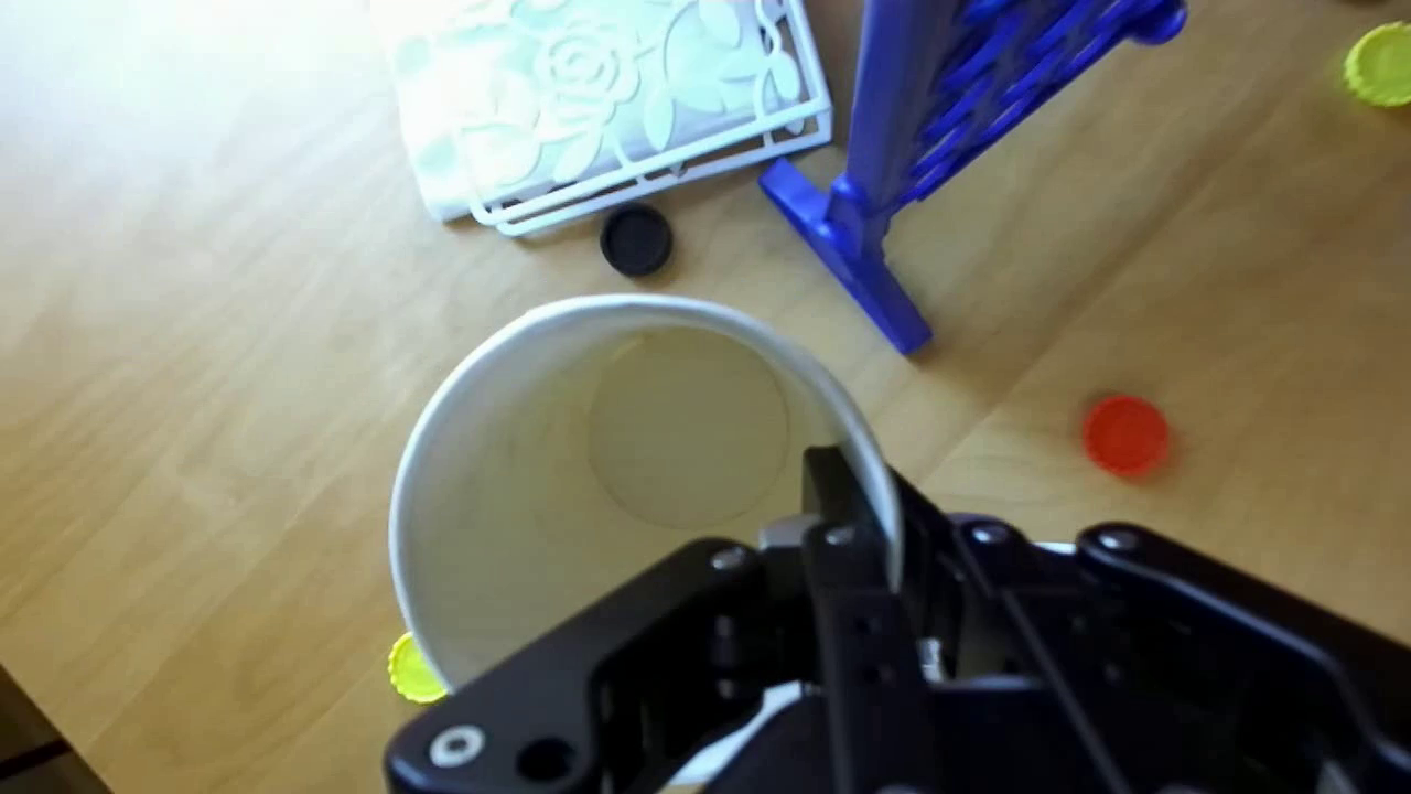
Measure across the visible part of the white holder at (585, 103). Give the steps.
Actual size ~ 17.9 cm
Opposite edges: (401, 117), (831, 117)
Size in the image = 831 - 401 = 430 px
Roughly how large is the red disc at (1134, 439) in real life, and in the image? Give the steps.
Actual size ~ 3.3 cm
Opposite edges: (1088, 417), (1164, 454)
Size in the image = sqrt((1164 - 1088)**2 + (454 - 417)**2) = 85 px
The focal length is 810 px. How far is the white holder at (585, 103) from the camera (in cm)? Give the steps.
Distance = focal length * actual size / size in the image = 810 * 17.9 / 430 = 33.7 cm
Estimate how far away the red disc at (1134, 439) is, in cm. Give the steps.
Distance = focal length * actual size / size in the image = 810 * 3.3 / 85 = 31.4 cm
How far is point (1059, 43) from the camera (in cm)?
23.8
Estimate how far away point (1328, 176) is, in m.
0.330
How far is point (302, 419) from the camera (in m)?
0.379
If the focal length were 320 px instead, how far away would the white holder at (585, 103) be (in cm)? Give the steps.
Distance = focal length * actual size / size in the image = 320 * 17.9 / 430 = 13.3 cm
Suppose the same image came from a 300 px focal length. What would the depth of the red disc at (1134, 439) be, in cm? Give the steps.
Distance = focal length * actual size / size in the image = 300 * 3.3 / 85 = 11.6 cm
